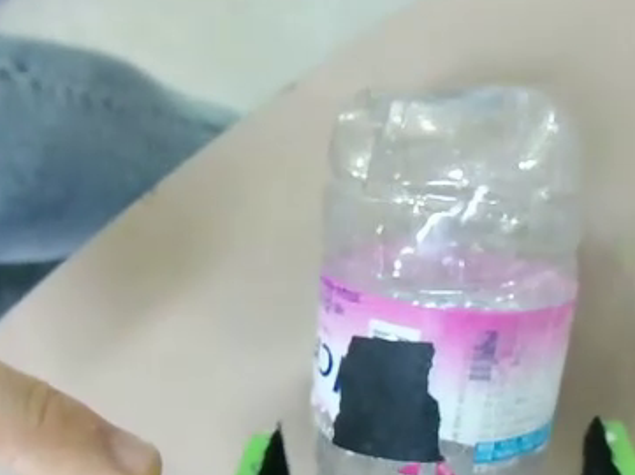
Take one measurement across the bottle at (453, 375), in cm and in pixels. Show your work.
Actual size ≈ 5.0 cm
Opposite edges: (317, 365), (557, 383)
Size in pixels = √((557 − 317)² + (383 − 365)²) = 241 px
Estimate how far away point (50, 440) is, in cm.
10.4
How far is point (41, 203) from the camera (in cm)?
41.7
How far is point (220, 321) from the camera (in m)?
0.19
